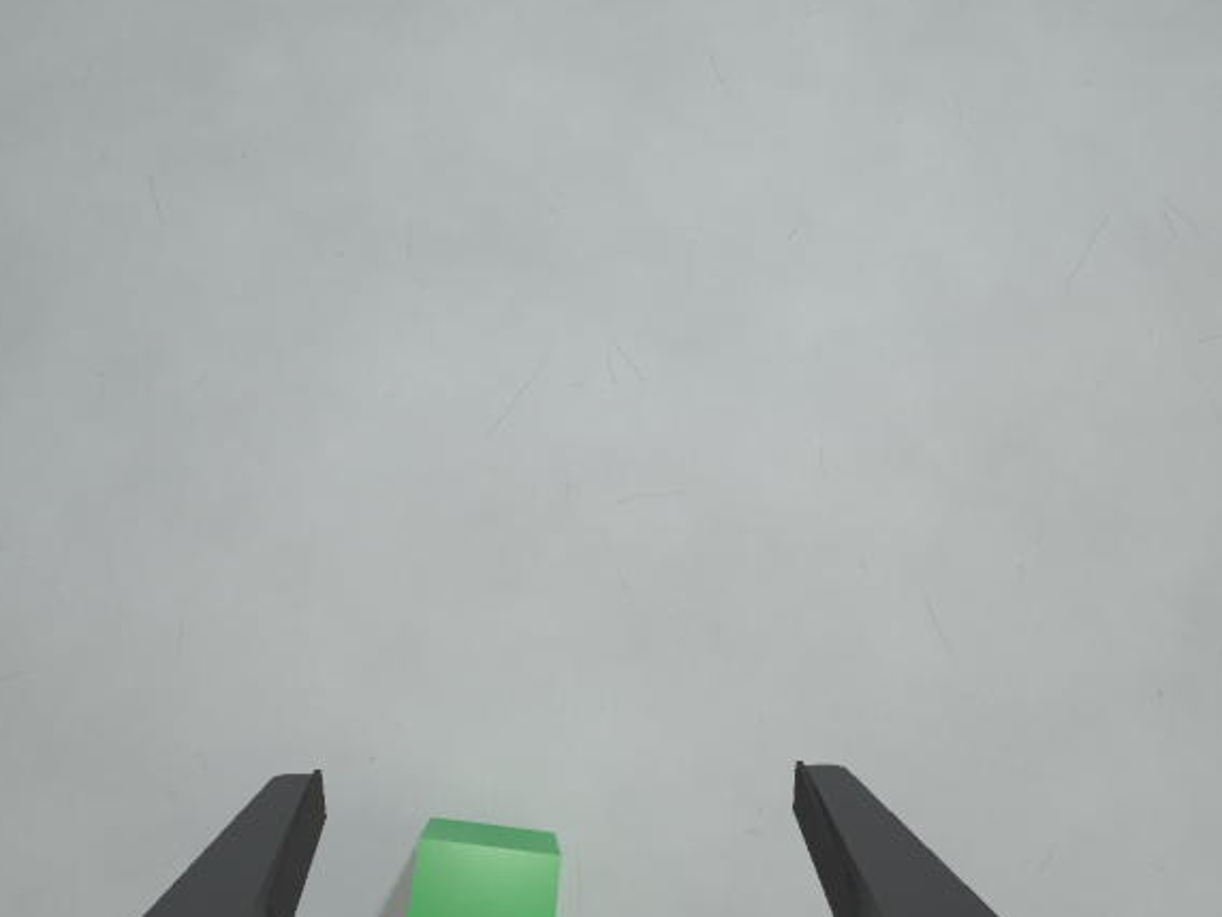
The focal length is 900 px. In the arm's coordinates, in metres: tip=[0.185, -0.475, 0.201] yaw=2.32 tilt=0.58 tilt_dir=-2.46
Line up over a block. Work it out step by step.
Block: pixel (481, 907)
Where the gripper would land: (537, 740)
Error right in the image ≈ -0.012 m
Error up in the image ≈ -0.029 m
Image right, in the arm's axes = (cos(yaw), sin(yaw)) = (cos(2.32), sin(2.32)) = (-0.681, 0.732)
Image up, in the arm's axes = (-sin(yaw), cos(yaw)) = (-0.732, -0.681)
Move = error right × image right + error up × image up = -0.012 × (-0.681, 0.732) + (-0.029) × (-0.732, -0.681) = (0.029, 0.011) m
New position = tip + move = (0.185, -0.475) + (0.029, 0.011) = (0.214, -0.464) m
Distance to move = √(0.029² + 0.011²) = 0.031 m
Lined up before the move (within 0.02 m)? 0.031 ≥ 0.02, so no
